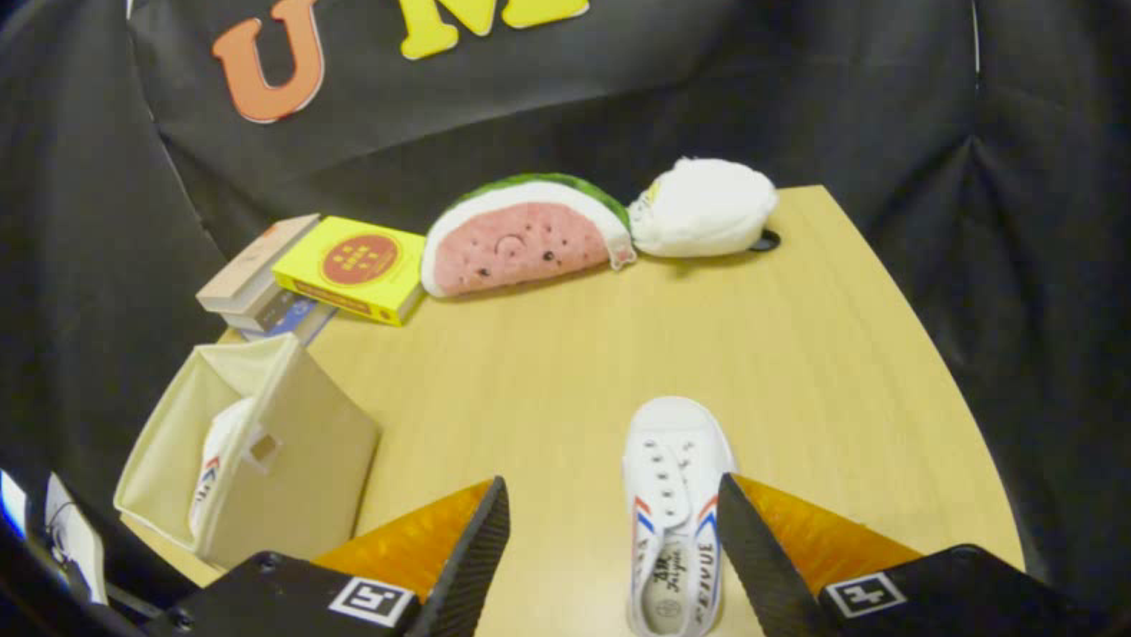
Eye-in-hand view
Q: What would a ruler say the watermelon-slice plush located at [533, 227] is, lengthwise?
A: around 10.8 in
Q: From this vantage point, how far off is the yellow book?
A: around 25.0 in
